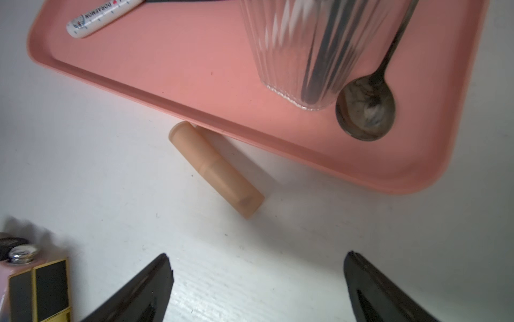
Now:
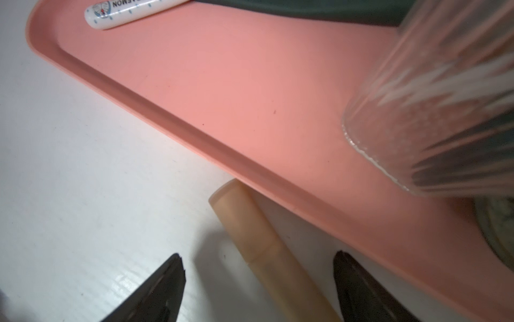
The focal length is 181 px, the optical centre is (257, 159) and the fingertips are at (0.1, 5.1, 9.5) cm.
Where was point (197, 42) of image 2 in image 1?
[151, 33]
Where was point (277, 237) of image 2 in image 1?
[217, 153]
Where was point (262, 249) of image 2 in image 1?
[205, 160]
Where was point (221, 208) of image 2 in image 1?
[177, 141]
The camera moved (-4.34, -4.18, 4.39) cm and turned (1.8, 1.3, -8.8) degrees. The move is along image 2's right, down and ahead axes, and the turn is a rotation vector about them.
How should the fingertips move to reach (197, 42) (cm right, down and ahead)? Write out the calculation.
Match in image 1: (151, 33)
Lens distortion: small, but non-square pixels can throw off triangulation
Depth by eye ≈ 12.8 cm
Right of the camera ≈ -4.3 cm
Down from the camera ≈ -7.7 cm
From the fingertips = (right, down, depth) − fingertips = (-4.3, -7.7, 12.8) − (0.1, 5.1, 9.5) = (-4.4, -12.8, 3.3) cm
If I closed now, would that point be between the fingertips? no
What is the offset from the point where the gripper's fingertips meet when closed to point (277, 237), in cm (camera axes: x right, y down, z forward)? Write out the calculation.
Match in image 1: (217, 153)
Lens distortion: small
Without the rotation = (217, 153) rotated by (-1.8, -1.3, 8.8) degrees = (214, 152)
Parallax in y = 152 − 237 = -85 px
Pixels from centre = 152 − 159 = -7 px
Depth = (focal length × move down − pixels from centre × move ahead) / parallax = (181 × (-4.18) − (-7) × 4.39) / (-85) = (-756.58 − (-30.73)) / (-85) = -725.85 / (-85) = 8.5 cm
Right of the camera ≈ 0.9 cm
Down from the camera ≈ 3.4 cm
From the fingertips = (right, down, depth) − fingertips = (0.9, 3.4, 8.5) − (0.1, 5.1, 9.5) = (0.8, -1.7, -1.0) cm
If I closed now, would that point be between the fingertips? no
